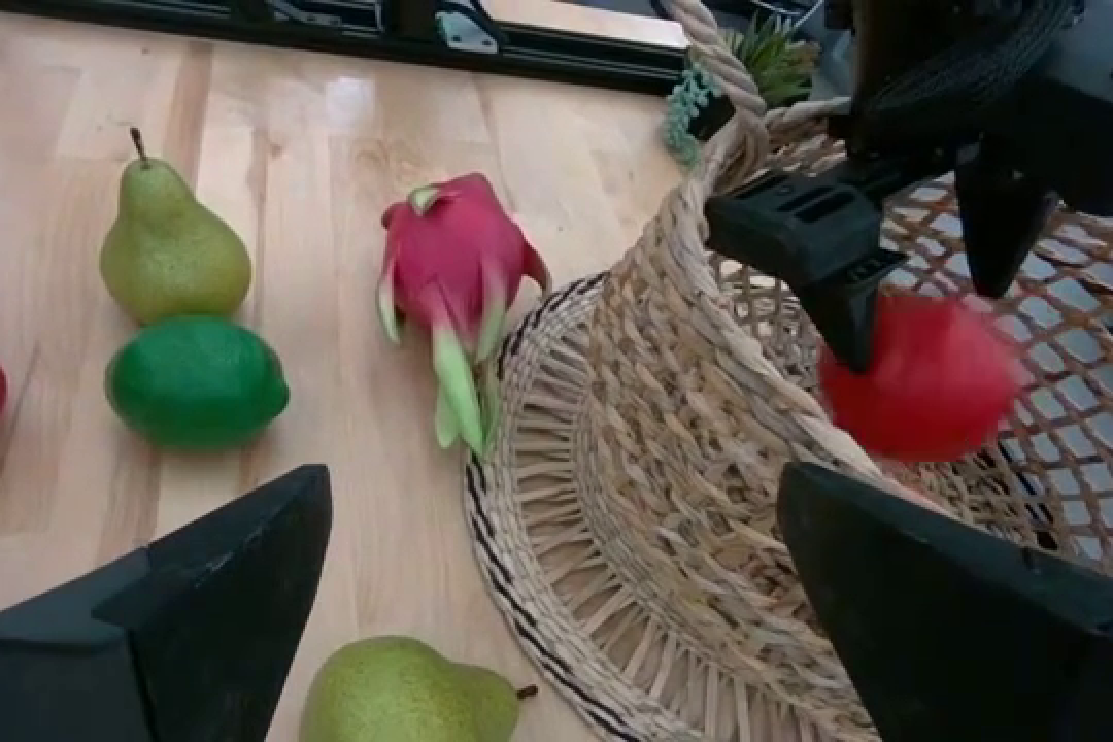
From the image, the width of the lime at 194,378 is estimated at 8.3cm.
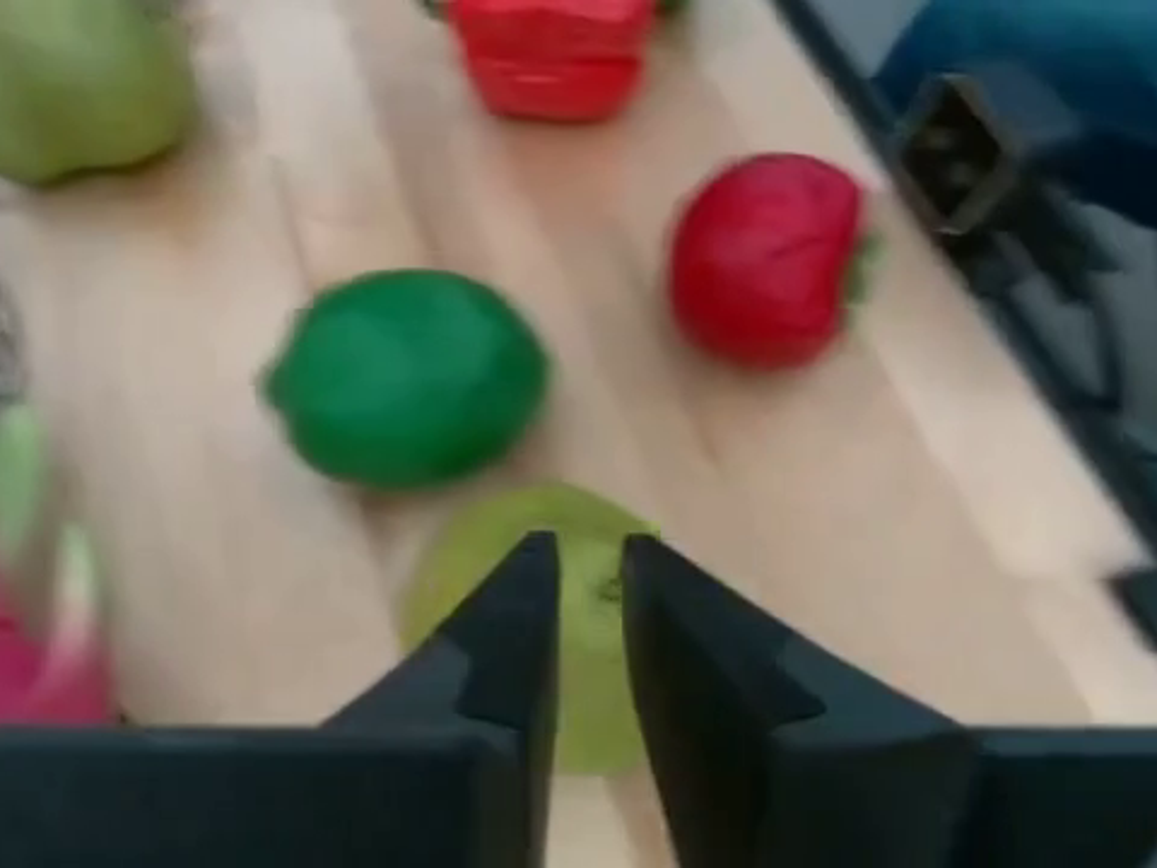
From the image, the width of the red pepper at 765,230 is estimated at 5.2cm.
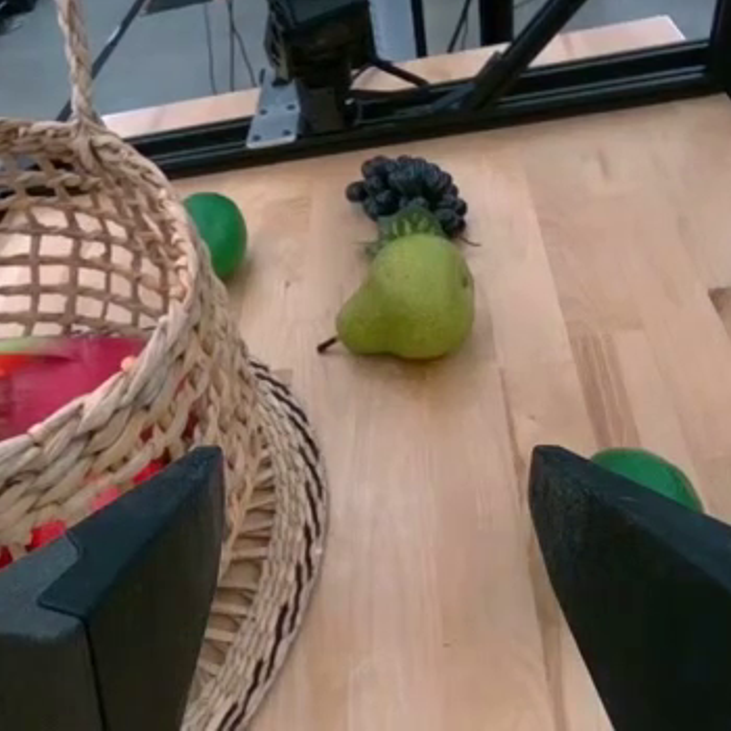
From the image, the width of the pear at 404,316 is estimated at 7.8cm.
